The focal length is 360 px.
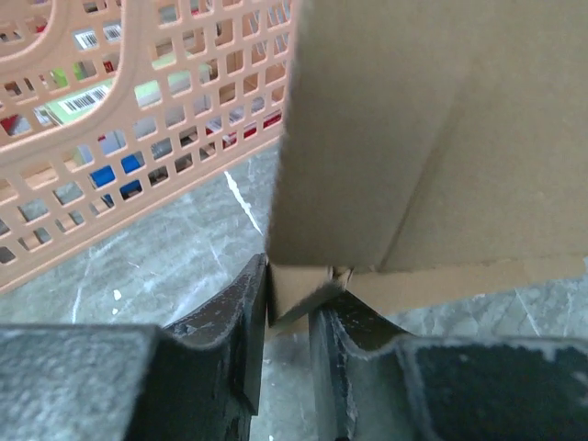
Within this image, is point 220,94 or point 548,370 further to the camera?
point 220,94

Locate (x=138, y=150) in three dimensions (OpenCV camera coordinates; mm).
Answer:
(-96, -45, 222)

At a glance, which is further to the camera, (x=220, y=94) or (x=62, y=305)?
(x=220, y=94)

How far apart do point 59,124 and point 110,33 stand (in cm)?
7.4

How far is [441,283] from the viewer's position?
0.180 m

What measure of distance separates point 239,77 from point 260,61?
0.071ft

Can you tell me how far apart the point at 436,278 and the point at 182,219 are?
0.577 feet

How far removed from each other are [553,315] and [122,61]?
0.306m

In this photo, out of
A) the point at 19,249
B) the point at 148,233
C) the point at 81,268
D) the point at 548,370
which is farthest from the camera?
the point at 148,233

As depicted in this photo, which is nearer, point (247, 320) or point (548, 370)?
point (548, 370)

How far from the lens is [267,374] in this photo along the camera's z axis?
0.662ft

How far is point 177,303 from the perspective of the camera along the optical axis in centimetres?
22.2

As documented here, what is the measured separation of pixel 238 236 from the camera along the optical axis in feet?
0.843

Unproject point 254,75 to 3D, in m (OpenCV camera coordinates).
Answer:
(-0.028, -0.106, 0.258)

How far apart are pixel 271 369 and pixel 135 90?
0.569 ft

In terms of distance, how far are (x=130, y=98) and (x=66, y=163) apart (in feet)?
0.173

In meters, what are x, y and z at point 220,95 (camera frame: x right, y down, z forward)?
(-0.051, -0.088, 0.248)

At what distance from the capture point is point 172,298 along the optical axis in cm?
22.4

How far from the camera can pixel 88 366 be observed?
3.3cm

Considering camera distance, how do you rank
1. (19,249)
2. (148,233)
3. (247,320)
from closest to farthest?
(247,320)
(19,249)
(148,233)

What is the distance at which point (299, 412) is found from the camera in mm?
191

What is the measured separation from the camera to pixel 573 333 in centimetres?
23.4

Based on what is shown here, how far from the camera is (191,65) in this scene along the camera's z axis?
21.1 cm
